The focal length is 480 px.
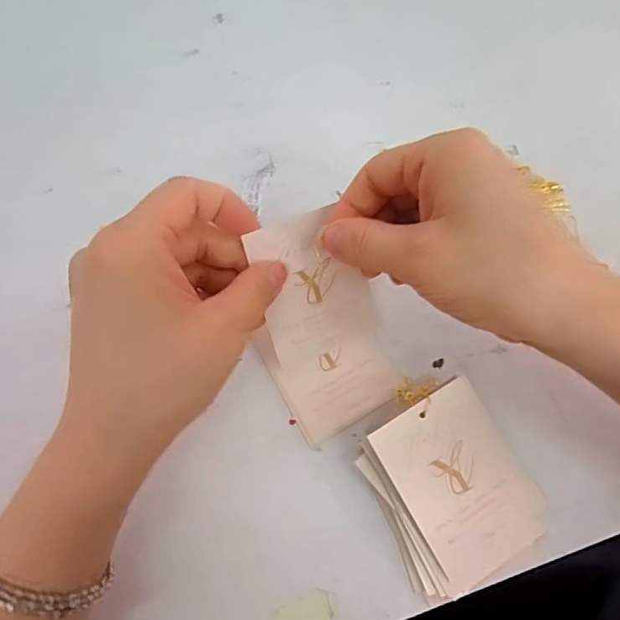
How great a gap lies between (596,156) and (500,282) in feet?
0.733

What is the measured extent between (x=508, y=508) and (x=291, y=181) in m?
0.230

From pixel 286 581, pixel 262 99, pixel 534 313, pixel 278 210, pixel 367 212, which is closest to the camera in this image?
pixel 534 313

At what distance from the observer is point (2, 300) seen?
1.016ft

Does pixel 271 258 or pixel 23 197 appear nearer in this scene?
pixel 271 258

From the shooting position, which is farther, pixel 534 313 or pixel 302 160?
pixel 302 160

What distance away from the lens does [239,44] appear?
0.359m

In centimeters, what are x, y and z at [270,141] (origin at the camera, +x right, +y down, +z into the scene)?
(-2.8, -11.7, 33.1)

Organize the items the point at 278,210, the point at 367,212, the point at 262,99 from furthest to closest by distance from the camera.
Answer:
the point at 262,99
the point at 278,210
the point at 367,212

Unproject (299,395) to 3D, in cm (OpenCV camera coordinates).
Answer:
(-0.6, 4.8, 26.7)

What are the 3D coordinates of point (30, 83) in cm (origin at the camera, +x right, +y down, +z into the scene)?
(-21.3, -17.3, 36.3)

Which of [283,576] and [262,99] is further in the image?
[262,99]

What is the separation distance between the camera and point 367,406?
266mm

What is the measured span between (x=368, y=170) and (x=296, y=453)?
5.95 inches

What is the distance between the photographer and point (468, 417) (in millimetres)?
242

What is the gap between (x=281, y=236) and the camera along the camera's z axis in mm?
230

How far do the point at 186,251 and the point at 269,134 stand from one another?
0.155 m

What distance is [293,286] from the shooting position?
24.3cm

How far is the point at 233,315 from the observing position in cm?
19.4

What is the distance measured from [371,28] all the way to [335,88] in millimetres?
65

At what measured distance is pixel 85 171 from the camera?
1.075ft

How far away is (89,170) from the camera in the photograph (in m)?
0.328

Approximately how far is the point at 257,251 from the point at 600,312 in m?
0.143
